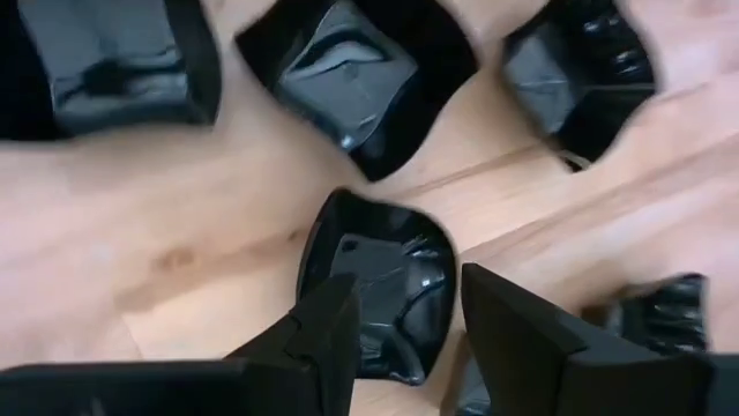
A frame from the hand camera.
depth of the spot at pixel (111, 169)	17 cm
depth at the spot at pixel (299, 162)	19 cm
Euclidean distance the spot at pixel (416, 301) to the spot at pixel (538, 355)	13 cm
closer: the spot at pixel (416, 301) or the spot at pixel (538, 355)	the spot at pixel (538, 355)
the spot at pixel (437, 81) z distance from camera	20 cm
